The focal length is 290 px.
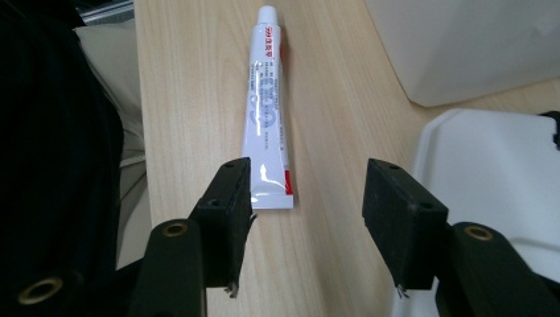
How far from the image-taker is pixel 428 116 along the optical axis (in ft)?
0.573

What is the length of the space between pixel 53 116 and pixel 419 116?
299 mm

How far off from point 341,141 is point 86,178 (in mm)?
226

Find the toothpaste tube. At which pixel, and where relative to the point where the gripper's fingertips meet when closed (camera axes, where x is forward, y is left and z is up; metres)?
(267, 105), offset (0.059, 0.016, 0.038)

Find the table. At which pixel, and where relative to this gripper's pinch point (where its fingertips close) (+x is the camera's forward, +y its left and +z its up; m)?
(330, 99), offset (0.075, -0.025, 0.045)

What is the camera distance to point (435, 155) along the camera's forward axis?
143 millimetres

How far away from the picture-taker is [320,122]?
0.602 ft

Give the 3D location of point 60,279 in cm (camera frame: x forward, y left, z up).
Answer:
(5.5, 4.2, -2.3)

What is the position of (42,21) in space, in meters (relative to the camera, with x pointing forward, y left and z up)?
(0.330, 0.274, 0.158)

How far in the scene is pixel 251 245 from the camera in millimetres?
166

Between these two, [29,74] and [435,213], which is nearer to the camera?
[435,213]

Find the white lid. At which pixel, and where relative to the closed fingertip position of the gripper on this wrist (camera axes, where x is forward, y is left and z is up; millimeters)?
(494, 172), offset (22, -93, 0)

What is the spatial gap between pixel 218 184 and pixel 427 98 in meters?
0.128

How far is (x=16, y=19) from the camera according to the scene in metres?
0.317

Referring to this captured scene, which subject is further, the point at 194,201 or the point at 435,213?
the point at 194,201

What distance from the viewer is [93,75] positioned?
31.3 cm

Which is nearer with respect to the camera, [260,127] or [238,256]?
[238,256]

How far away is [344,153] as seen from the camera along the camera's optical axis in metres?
0.175

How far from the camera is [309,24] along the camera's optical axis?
208 mm

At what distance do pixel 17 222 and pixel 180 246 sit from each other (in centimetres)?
24.8
